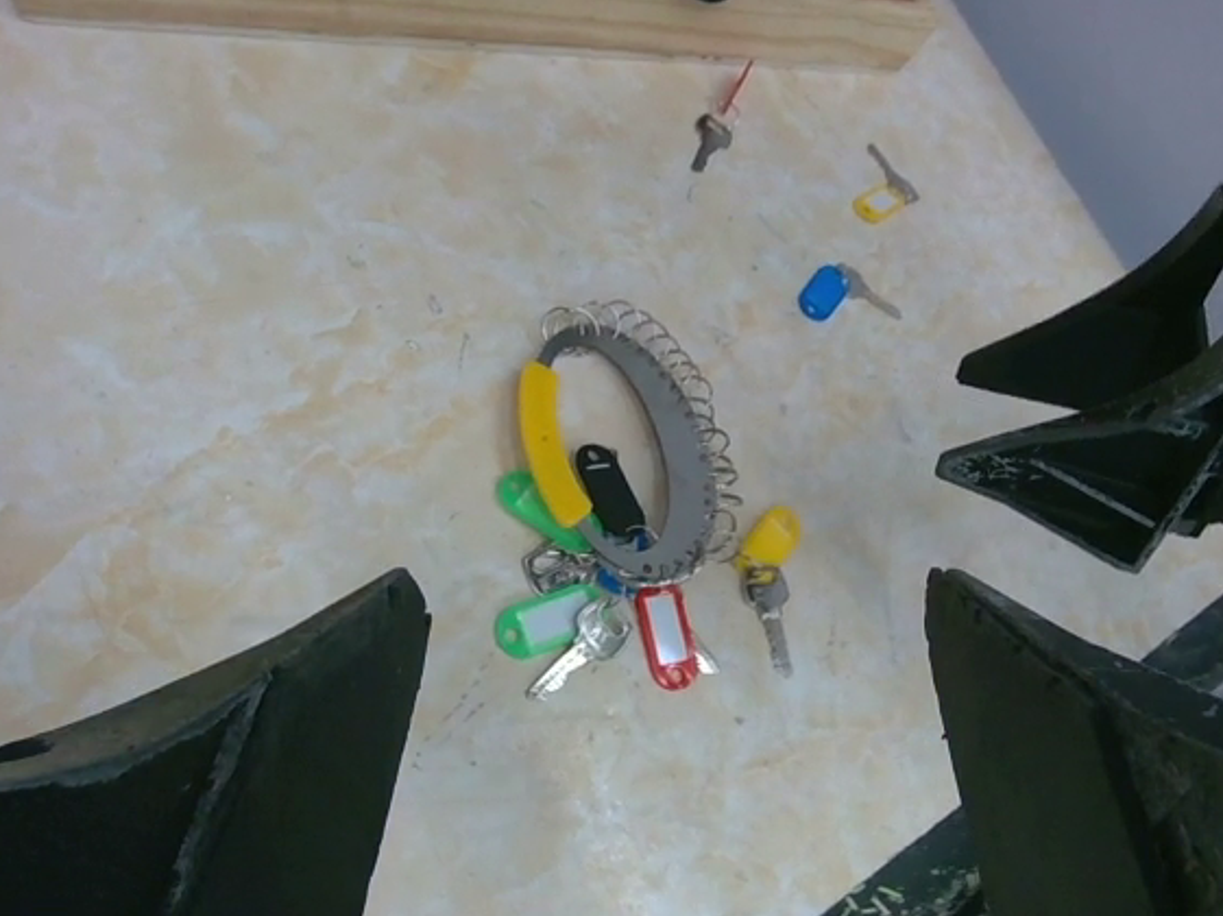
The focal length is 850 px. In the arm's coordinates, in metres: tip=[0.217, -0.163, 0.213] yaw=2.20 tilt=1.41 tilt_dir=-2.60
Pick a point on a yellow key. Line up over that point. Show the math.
Yellow key: at (775, 535)
Where the gripper would land: (431, 780)
Error right in the picture: about 0.145 m
Error up in the picture: about 0.124 m
Picture right, in the arm's axes = (cos(yaw), sin(yaw)) = (cos(2.20), sin(2.20)) = (-0.589, 0.808)
Picture up, in the arm's axes = (-sin(yaw), cos(yaw)) = (-0.808, -0.589)
Move = error right * picture right + error up * picture up = 0.145 * (-0.589, 0.808) + 0.124 * (-0.808, -0.589) = (-0.186, 0.044) m
Goal = tip + move = (0.217, -0.163) + (-0.186, 0.044) = (0.031, -0.119) m
Length of the move = sqrt((-0.186)^2 + 0.044^2) = 0.191 m
Lined up already (within 0.02 m)? 0.191 >= 0.02, so no
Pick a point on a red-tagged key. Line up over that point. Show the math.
Red-tagged key: at (668, 637)
Where the gripper would land: (431, 780)
Error right in the picture: about 0.092 m
Error up in the picture: about 0.068 m
Picture right, in the arm's axes = (cos(yaw), sin(yaw)) = (cos(2.20), sin(2.20)) = (-0.589, 0.808)
Picture up, in the arm's axes = (-sin(yaw), cos(yaw)) = (-0.808, -0.589)
Move = error right * picture right + error up * picture up = 0.092 * (-0.589, 0.808) + 0.068 * (-0.808, -0.589) = (-0.109, 0.034) m
Goal = tip + move = (0.217, -0.163) + (-0.109, 0.034) = (0.108, -0.129) m
Length of the move = sqrt((-0.109)^2 + 0.034^2) = 0.114 m
Lined up already (within 0.02 m)? 0.114 >= 0.02, so no
